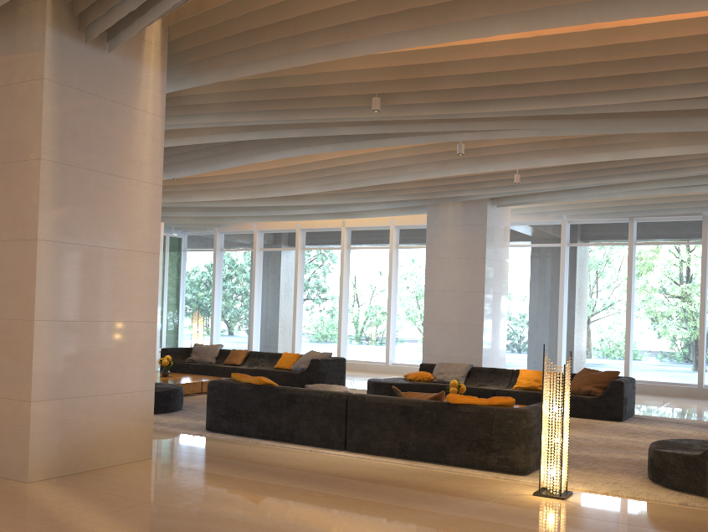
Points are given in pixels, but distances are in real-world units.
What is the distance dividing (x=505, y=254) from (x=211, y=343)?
30.4 ft

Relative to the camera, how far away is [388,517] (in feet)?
16.4

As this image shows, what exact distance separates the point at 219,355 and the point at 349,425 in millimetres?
7947

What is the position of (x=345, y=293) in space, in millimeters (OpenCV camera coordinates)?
(-214, 685, 18330)

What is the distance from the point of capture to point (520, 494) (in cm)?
574

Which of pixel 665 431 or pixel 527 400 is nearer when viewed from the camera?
pixel 665 431

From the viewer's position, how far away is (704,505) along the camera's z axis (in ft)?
17.9

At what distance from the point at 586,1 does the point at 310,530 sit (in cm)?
410

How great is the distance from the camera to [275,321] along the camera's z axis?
1953cm

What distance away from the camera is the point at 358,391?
42.7 feet

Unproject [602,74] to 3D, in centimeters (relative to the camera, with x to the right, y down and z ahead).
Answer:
(231, -178, 689)

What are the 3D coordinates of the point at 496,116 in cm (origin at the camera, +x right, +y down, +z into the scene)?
(150, -157, 781)

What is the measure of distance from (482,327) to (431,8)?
8.70 meters

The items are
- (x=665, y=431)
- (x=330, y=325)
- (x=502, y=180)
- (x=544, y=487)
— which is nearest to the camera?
(x=544, y=487)

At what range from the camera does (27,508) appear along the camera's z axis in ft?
16.6

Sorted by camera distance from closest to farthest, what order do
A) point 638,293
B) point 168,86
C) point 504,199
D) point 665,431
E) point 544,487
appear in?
point 544,487 → point 168,86 → point 665,431 → point 504,199 → point 638,293

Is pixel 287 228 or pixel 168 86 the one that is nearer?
pixel 168 86

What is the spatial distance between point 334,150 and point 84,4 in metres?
4.32

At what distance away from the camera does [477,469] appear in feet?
21.6

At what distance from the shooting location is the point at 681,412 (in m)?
11.4

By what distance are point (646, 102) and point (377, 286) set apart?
11103 mm

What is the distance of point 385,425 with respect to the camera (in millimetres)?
7076

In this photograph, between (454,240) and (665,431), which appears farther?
(454,240)
